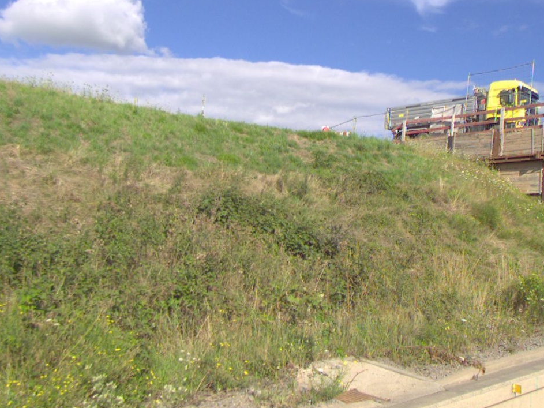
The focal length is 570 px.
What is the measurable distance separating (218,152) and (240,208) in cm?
573

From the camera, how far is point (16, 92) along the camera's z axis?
16691 mm

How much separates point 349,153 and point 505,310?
1282cm

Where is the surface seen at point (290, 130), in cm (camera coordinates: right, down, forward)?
(72, -275, 2244)

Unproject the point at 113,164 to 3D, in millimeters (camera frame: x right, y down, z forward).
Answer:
(-3985, -959, 14612)

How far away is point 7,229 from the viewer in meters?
8.10

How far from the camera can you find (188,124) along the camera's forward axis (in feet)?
65.7

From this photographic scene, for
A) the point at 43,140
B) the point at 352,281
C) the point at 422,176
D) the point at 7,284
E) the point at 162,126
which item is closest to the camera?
the point at 7,284

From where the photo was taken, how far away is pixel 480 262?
49.2 ft

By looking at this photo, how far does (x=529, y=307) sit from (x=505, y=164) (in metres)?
19.6

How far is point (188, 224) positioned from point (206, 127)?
35.5 ft

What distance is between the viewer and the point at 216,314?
637 centimetres

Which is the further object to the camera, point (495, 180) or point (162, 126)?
point (495, 180)

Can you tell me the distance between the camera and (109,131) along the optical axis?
1654 centimetres

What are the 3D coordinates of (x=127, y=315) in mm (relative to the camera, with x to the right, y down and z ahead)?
(-1533, 1145, 6071)

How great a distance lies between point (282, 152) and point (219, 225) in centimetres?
984

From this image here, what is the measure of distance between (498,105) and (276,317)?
87.6ft

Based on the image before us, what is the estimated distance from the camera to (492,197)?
21.3 m

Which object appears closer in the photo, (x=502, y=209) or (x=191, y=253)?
(x=191, y=253)

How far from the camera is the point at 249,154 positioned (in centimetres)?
1880

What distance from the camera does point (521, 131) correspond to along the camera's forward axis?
2655cm

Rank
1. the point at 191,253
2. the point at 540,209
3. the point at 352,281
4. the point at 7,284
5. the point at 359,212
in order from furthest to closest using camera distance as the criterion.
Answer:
the point at 540,209
the point at 359,212
the point at 352,281
the point at 191,253
the point at 7,284

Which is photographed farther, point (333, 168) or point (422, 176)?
point (422, 176)
